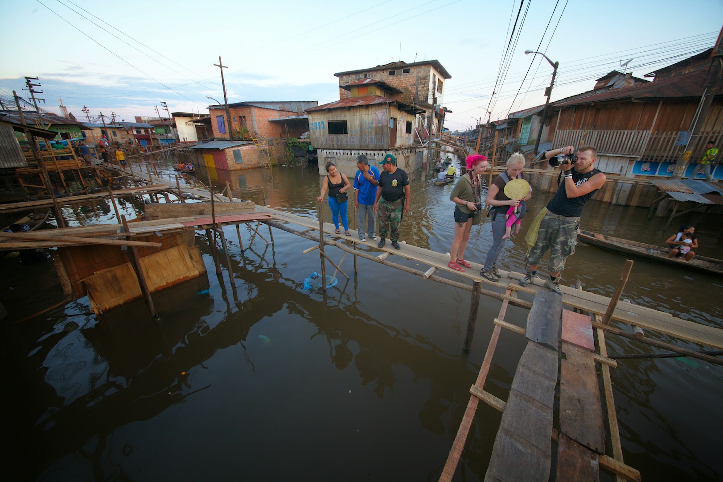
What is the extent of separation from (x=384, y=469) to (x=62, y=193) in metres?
26.9

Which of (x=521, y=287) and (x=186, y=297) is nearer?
(x=521, y=287)

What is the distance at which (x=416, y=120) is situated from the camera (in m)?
31.2

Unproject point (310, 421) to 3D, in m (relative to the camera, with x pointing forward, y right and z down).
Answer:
(4.54, -0.92, 3.25)

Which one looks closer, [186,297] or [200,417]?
[200,417]

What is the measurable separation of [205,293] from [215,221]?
2362mm

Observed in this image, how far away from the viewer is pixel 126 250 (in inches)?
271

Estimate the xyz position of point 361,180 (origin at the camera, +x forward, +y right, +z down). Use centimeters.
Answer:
(634, -1, -151)

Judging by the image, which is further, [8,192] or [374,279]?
[8,192]

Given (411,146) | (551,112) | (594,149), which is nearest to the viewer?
(594,149)

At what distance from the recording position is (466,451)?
4133 millimetres

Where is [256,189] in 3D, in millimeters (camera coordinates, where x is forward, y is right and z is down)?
(22578, -9466, -4623)

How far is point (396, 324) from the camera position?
6938mm

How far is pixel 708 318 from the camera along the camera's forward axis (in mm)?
6719

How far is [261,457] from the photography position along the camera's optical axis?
4.05 m

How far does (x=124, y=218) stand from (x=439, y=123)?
42294 millimetres

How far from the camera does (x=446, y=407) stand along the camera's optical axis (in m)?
4.82

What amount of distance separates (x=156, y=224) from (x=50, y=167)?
19397 mm

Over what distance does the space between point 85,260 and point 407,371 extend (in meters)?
8.58

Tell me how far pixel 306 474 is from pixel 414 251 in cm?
487

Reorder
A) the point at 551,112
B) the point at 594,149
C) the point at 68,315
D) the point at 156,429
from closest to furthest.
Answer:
the point at 594,149 < the point at 156,429 < the point at 68,315 < the point at 551,112

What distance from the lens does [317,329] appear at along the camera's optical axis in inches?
268

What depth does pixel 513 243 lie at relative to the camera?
1181 centimetres
